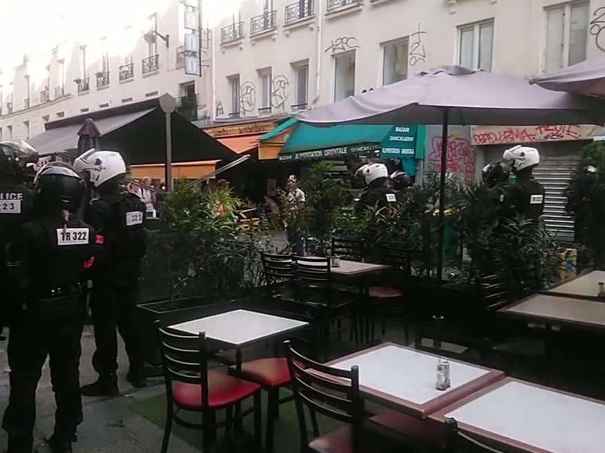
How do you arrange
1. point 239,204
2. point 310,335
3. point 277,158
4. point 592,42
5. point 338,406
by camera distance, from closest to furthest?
1. point 338,406
2. point 310,335
3. point 239,204
4. point 592,42
5. point 277,158

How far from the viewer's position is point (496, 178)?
6452 mm

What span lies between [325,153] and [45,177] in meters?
10.4

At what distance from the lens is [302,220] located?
691cm

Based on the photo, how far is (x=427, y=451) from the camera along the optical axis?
2.74m

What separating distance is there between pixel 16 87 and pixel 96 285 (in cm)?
3132

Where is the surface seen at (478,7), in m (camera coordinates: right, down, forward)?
(3.82, -4.76, 12.64)

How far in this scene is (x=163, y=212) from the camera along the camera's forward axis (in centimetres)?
544

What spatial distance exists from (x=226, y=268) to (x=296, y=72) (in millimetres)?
12091

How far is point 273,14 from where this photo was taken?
16603 mm

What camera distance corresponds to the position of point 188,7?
18.6 meters

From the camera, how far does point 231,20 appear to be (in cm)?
1812

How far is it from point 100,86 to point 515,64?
1732cm

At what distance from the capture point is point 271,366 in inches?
148

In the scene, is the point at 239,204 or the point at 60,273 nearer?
the point at 60,273

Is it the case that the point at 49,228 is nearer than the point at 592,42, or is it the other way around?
the point at 49,228

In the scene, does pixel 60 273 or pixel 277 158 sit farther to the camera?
pixel 277 158

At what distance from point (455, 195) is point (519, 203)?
2.18 feet

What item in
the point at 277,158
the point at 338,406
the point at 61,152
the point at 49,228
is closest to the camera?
the point at 338,406

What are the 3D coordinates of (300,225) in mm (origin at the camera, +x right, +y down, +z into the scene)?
(-31, -8, 6928)

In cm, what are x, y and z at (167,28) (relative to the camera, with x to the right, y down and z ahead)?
(-473, -694, 1974)

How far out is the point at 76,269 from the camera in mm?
3489

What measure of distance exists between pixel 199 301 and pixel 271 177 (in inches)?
484
